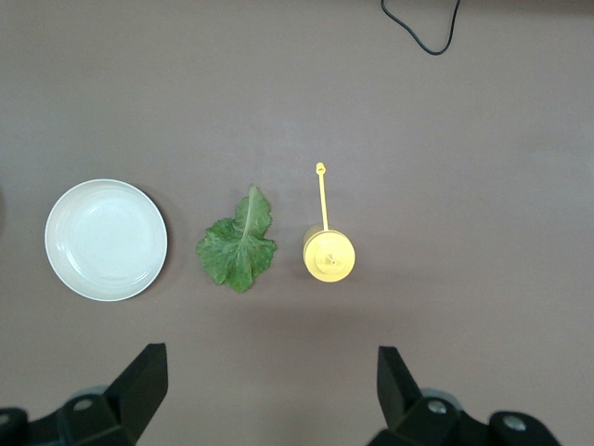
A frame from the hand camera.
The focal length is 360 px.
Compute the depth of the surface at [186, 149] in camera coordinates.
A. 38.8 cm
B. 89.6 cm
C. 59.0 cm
C. 59.0 cm
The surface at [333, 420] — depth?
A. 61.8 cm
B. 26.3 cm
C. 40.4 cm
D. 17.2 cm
A. 61.8 cm
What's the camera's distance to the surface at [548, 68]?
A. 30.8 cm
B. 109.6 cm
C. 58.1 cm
C. 58.1 cm
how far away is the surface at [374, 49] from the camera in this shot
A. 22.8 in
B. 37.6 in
A. 22.8 in
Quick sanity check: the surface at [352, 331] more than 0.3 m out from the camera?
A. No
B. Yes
B. Yes
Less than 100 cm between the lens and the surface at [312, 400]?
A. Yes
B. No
A. Yes
